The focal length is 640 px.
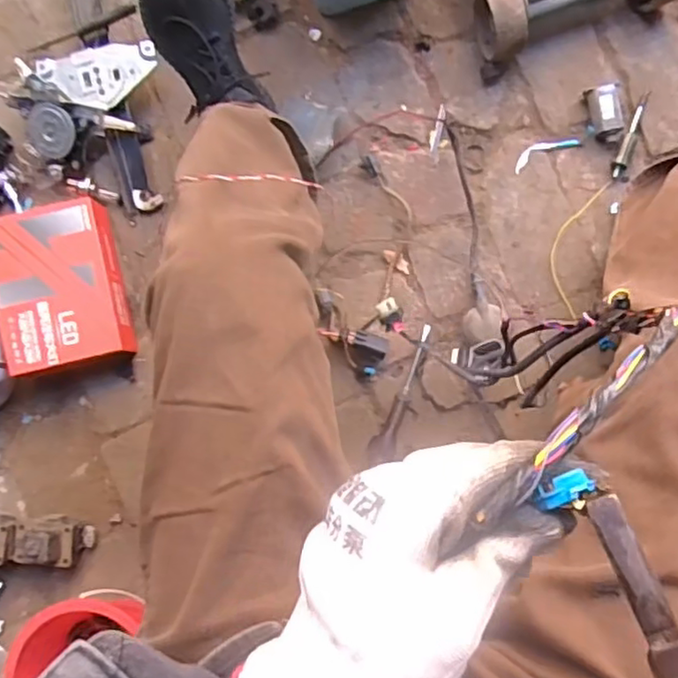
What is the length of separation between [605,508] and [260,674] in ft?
0.48

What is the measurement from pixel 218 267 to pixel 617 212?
58.5 cm

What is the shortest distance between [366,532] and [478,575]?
45mm

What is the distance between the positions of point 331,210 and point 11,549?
61.1 cm

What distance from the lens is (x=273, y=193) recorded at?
2.209 feet

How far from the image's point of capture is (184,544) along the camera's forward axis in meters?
0.44

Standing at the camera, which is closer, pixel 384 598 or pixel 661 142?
pixel 384 598

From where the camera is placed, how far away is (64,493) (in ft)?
2.91

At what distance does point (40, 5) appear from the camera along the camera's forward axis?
961 millimetres

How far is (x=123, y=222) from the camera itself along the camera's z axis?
36.41 inches

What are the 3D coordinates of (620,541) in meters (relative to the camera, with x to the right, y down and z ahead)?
(0.099, 0.071, 0.220)

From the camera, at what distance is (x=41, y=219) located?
877 millimetres

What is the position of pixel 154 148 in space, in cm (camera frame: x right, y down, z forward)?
(-25.8, -26.5, 91.8)

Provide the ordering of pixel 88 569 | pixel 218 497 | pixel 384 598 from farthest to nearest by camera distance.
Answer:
pixel 88 569
pixel 218 497
pixel 384 598

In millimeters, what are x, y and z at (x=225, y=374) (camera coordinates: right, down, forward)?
(-80, 25, 454)

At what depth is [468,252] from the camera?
865 mm

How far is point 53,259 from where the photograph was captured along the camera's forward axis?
2.763ft

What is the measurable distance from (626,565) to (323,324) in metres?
0.67

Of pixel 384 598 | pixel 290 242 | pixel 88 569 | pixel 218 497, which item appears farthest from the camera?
pixel 88 569

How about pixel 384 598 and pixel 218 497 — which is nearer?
pixel 384 598

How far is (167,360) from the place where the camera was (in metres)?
0.47

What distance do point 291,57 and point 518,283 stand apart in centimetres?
44.7
